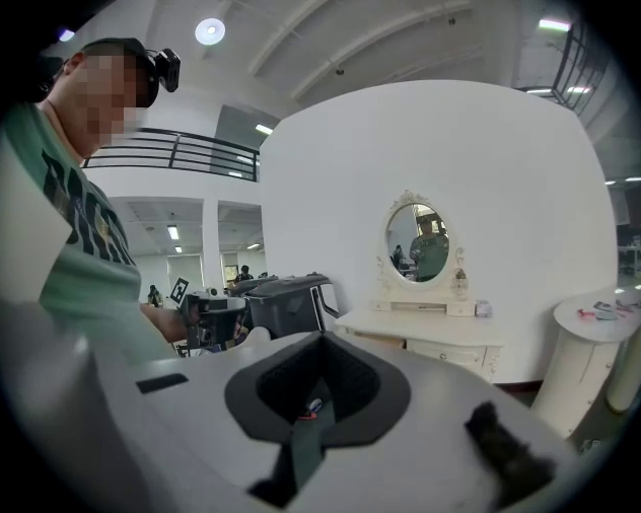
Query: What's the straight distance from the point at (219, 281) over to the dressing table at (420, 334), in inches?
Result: Around 96.6 in
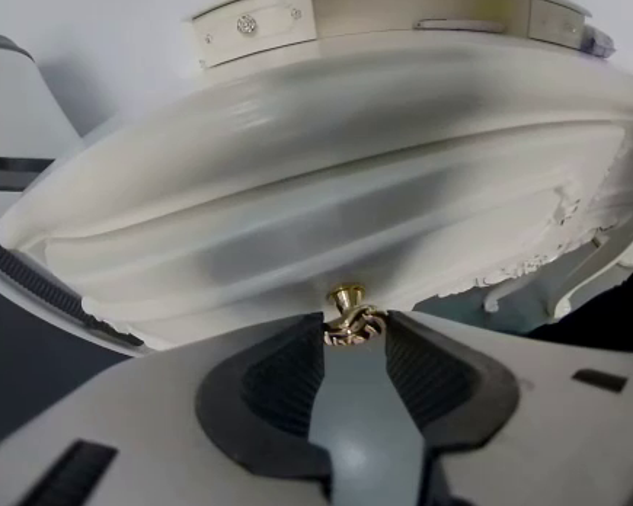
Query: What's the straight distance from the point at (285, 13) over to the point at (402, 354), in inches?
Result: Around 15.0 in
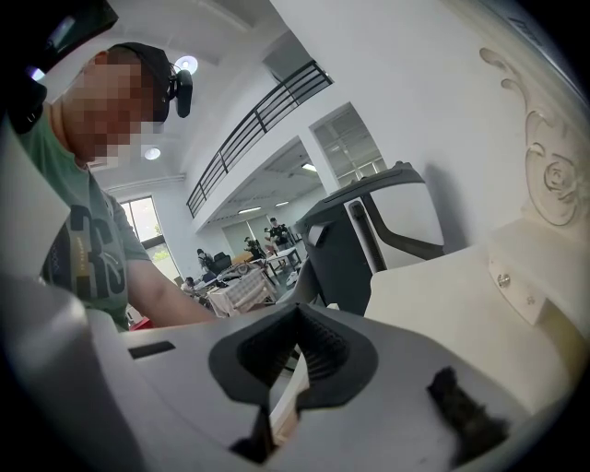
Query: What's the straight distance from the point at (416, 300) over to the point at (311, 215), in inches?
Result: Around 20.3 in
